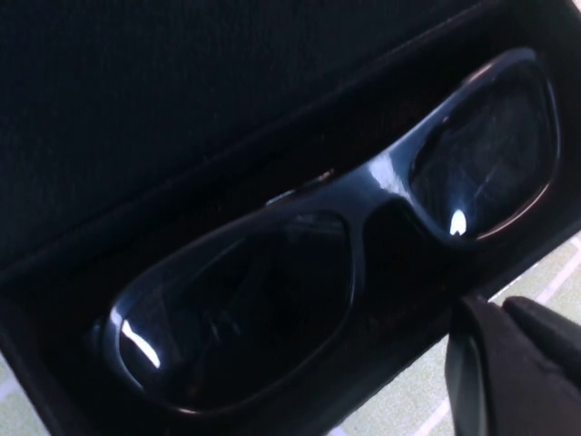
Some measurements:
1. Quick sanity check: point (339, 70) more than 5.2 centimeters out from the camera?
Yep
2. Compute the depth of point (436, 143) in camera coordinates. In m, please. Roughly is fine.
0.13 meters
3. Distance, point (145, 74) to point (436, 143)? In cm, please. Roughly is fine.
7 centimeters
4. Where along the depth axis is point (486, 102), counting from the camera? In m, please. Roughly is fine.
0.13 meters
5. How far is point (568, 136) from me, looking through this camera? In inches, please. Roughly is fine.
5 inches
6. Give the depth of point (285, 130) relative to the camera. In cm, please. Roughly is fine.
12 centimeters
